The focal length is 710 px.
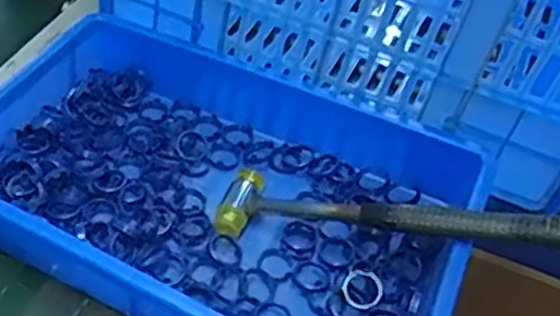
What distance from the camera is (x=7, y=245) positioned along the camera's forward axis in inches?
18.84

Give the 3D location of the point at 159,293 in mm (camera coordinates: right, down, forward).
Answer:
(-73, 83, 426)

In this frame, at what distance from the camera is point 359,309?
0.499 meters

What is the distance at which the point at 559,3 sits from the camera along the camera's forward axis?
51.9cm

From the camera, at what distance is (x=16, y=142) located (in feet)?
1.789

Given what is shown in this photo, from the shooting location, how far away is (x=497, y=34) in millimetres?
552

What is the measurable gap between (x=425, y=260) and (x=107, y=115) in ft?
0.927

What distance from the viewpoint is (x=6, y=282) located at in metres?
0.474

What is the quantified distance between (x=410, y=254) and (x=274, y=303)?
4.29 inches

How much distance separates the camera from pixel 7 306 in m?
0.464

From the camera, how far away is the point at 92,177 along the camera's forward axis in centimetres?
54.1

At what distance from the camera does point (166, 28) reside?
2.144ft

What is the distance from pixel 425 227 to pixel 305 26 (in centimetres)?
20.5

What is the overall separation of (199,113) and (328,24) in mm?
132

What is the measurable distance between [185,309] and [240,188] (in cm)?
14.4

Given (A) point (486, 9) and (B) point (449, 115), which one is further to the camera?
(B) point (449, 115)

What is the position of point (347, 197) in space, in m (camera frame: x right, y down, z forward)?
(0.052, 0.031, 0.572)

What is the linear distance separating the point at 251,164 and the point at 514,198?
0.731ft

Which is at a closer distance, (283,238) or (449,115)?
(283,238)

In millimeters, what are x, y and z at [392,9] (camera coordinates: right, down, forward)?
(84, -113, 568)
